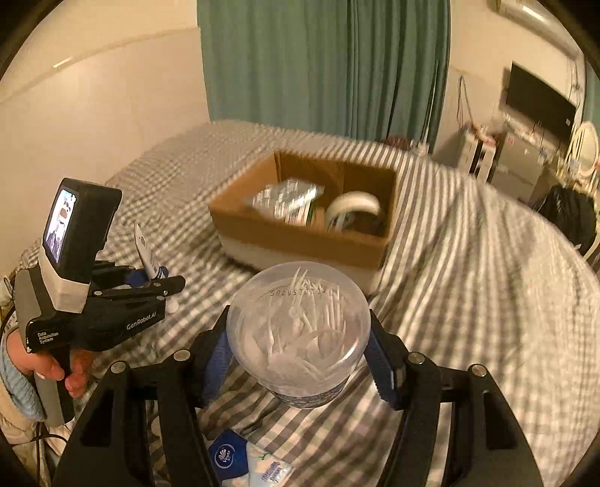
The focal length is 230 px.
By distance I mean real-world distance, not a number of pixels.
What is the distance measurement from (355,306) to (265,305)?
4.0 centimetres

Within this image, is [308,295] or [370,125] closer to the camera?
[308,295]

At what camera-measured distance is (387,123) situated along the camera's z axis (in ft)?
6.277

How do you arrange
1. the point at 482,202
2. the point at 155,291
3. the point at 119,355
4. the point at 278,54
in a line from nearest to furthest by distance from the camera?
the point at 155,291 → the point at 119,355 → the point at 482,202 → the point at 278,54

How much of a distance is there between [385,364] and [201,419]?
0.702 feet

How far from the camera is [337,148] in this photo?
59.2cm

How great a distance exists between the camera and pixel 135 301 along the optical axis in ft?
0.453

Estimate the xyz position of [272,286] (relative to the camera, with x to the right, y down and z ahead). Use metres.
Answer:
(-0.013, 0.016, 0.107)

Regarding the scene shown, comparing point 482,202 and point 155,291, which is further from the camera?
point 482,202

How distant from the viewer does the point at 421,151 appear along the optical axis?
1.383 metres

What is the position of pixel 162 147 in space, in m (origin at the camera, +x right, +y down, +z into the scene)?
(-0.484, -0.367, 0.648)

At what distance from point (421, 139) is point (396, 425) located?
2.329m

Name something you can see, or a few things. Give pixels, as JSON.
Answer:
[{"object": "white tube", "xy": [144, 250]}]

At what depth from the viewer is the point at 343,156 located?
1.839 feet

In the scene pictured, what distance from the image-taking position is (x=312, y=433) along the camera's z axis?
160 millimetres

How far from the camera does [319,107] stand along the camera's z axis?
1.588 metres

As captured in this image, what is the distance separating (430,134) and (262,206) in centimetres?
215.6

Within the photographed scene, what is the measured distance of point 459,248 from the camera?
0.986ft
